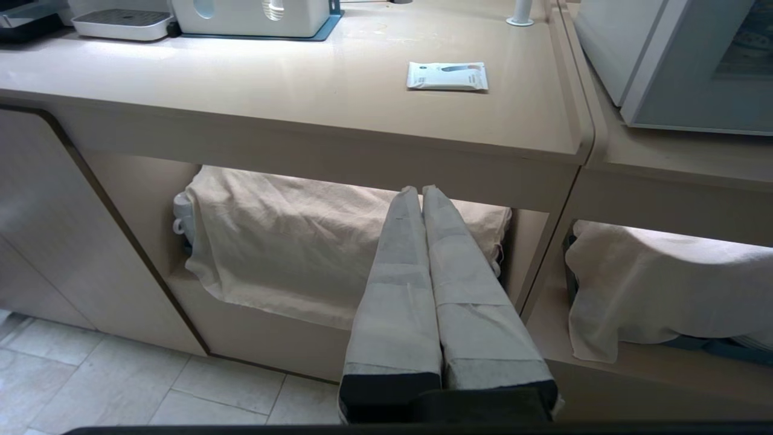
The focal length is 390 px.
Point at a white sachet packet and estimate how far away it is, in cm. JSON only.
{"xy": [430, 76], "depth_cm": 62.8}
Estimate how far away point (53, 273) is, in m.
1.068
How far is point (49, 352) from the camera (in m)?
1.282
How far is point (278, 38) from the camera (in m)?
0.776
